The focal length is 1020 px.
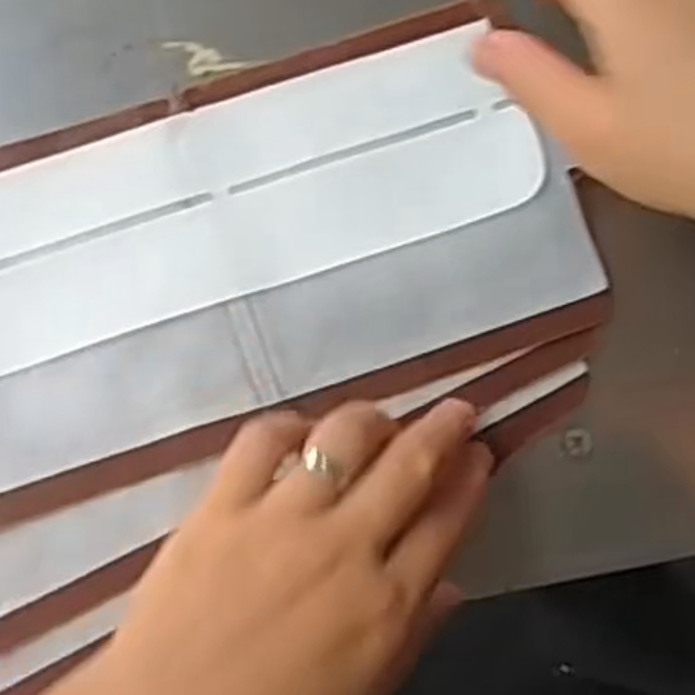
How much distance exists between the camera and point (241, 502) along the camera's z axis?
0.892 ft

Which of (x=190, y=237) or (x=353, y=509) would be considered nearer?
(x=353, y=509)

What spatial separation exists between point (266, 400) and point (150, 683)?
110 millimetres

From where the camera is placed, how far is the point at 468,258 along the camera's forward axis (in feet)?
1.12

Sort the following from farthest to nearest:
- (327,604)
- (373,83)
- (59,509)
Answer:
(373,83) → (59,509) → (327,604)

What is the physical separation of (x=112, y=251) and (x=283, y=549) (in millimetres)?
129

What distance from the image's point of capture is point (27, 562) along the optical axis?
313 millimetres

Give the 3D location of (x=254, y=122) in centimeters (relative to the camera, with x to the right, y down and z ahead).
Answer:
(-3.2, -7.6, 34.9)

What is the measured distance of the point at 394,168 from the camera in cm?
34.7

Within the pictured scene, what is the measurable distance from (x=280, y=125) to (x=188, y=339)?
8.0 cm

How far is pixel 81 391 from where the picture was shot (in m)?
0.32

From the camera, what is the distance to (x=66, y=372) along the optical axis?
12.82 inches

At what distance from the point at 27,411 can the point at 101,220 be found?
0.224 ft

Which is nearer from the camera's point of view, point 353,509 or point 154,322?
point 353,509

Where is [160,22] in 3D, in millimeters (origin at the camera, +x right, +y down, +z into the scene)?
(-66, -114, 364)

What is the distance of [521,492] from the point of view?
0.33 meters

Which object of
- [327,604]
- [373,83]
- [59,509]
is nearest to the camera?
[327,604]

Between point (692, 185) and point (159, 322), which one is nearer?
point (692, 185)

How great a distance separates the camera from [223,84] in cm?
35.7

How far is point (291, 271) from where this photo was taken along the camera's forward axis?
1.106ft

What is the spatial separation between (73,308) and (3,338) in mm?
24

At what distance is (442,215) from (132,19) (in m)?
0.13

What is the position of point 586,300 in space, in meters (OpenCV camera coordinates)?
(0.081, -0.016, 0.345)
